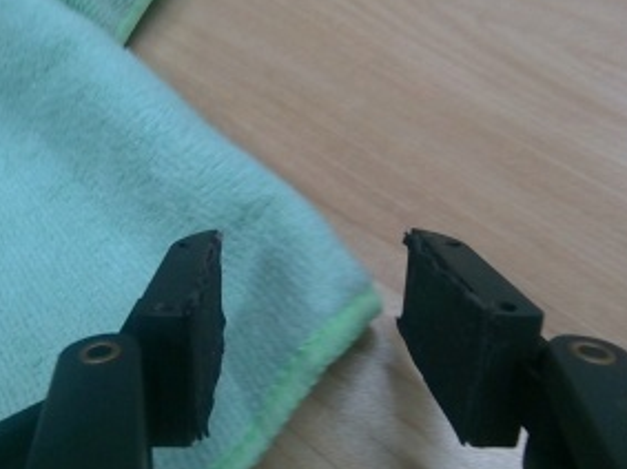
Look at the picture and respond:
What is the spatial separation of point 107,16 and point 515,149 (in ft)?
0.53

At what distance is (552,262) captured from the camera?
135 mm

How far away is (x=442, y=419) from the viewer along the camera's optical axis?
0.12 m

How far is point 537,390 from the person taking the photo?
0.07m

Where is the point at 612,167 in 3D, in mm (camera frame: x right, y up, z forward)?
(88, 20, 150)

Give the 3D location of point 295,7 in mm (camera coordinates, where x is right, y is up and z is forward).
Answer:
(-8, 93, 198)

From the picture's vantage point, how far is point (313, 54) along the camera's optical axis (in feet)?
0.60

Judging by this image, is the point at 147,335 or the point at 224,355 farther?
the point at 224,355

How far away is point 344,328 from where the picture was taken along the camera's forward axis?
101 millimetres

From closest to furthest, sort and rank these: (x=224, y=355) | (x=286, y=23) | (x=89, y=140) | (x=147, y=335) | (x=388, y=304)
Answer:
(x=147, y=335), (x=224, y=355), (x=388, y=304), (x=89, y=140), (x=286, y=23)

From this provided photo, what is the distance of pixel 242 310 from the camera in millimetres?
109

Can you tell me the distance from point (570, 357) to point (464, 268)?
0.02 metres

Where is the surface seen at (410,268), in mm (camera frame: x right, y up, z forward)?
(19, -7, 98)

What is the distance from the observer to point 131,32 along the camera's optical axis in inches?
7.68

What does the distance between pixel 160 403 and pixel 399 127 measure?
121 millimetres

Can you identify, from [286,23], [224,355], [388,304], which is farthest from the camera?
[286,23]

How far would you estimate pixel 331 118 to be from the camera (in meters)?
0.17

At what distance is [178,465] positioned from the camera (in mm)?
90

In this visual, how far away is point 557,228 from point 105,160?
132 mm

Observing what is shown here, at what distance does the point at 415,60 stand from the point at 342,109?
35mm

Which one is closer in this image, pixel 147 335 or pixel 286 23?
pixel 147 335

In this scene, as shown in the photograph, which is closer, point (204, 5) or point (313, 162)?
point (313, 162)

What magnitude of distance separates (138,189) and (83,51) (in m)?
0.06
